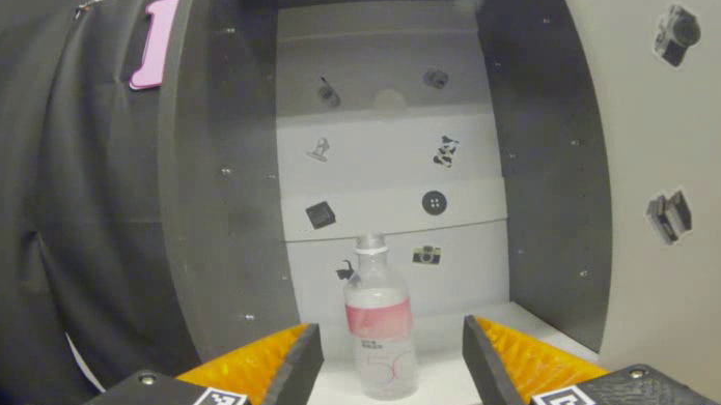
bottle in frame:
Yep.
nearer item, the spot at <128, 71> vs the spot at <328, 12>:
The spot at <328, 12>.
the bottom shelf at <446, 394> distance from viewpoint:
12 inches.
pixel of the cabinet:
<229, 123>
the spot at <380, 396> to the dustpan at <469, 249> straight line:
Not in view.
